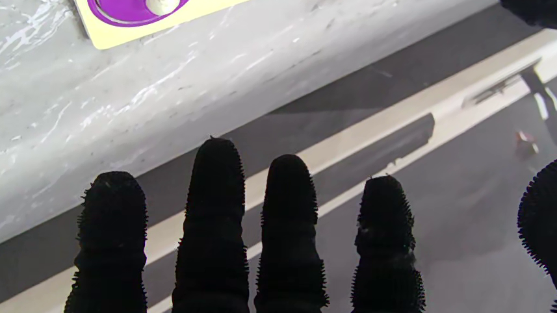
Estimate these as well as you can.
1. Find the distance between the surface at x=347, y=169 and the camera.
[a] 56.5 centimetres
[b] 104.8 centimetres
[a] 56.5 centimetres
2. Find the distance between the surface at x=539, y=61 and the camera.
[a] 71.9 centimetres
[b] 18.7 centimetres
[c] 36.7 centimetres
[a] 71.9 centimetres
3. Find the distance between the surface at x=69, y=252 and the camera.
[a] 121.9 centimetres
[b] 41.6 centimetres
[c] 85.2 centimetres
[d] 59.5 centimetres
[b] 41.6 centimetres
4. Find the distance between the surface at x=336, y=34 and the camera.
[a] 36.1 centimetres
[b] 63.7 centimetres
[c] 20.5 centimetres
[a] 36.1 centimetres
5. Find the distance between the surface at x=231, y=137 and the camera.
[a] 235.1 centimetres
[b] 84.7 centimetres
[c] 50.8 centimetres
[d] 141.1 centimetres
[c] 50.8 centimetres
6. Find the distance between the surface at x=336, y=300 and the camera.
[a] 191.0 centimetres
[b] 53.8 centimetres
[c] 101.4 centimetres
[b] 53.8 centimetres
